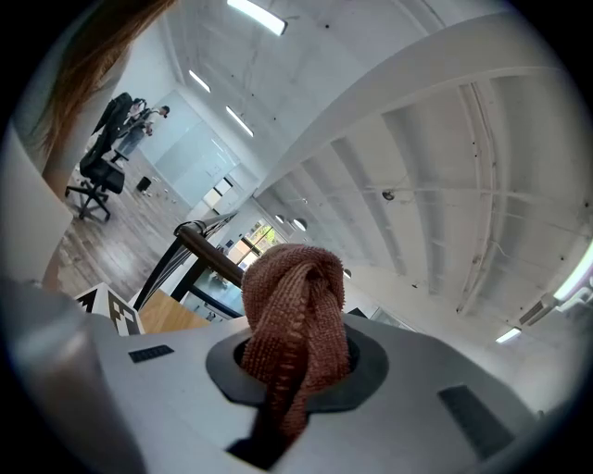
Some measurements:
closer one (the spot at pixel (202, 247), the spot at pixel (396, 250)): the spot at pixel (202, 247)
larger camera distance the spot at pixel (425, 260) or the spot at pixel (399, 167): the spot at pixel (425, 260)
the spot at pixel (358, 198) distance from the spot at pixel (202, 247): 3.90 m
the spot at pixel (207, 173) camera depth: 4.00 m
